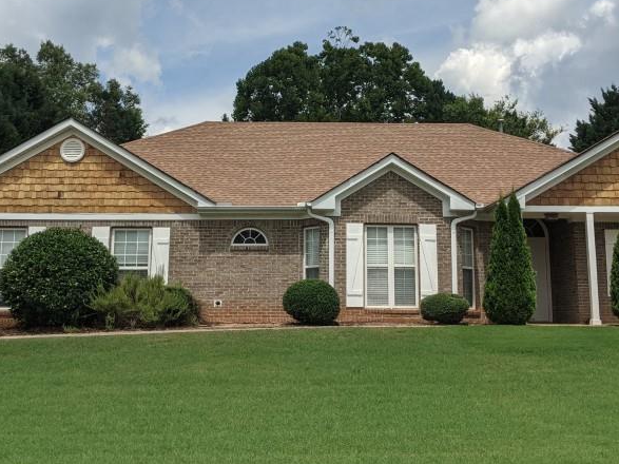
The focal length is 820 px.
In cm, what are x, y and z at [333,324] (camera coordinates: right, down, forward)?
(55, 207, 1857)

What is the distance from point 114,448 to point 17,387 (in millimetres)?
3993

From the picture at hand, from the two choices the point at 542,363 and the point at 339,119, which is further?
the point at 339,119

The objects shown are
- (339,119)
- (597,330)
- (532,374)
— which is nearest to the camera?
(532,374)

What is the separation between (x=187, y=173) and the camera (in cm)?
2280

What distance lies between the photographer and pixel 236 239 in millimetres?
20777

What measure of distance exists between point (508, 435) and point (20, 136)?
31121mm

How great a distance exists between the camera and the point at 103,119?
5484 centimetres

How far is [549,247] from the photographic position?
21970 mm

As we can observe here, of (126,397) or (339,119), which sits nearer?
(126,397)

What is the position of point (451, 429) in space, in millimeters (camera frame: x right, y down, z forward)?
(1521, 2102, 8793)

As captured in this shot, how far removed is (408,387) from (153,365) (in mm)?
4293

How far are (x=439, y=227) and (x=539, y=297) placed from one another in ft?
13.5

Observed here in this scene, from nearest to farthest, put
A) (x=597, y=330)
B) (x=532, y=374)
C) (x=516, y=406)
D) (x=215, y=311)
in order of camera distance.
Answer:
(x=516, y=406)
(x=532, y=374)
(x=597, y=330)
(x=215, y=311)

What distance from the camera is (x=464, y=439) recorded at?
837 centimetres

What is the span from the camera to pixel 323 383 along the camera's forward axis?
1156 centimetres

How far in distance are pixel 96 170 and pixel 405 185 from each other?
782 centimetres

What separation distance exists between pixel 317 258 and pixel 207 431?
37.9 feet

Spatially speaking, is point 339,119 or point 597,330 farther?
point 339,119

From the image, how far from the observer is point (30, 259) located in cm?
1809

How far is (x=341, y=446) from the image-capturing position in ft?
26.6

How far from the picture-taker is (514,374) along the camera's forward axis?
12029 mm

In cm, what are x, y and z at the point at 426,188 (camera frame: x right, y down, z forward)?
(283, -106, 1962)
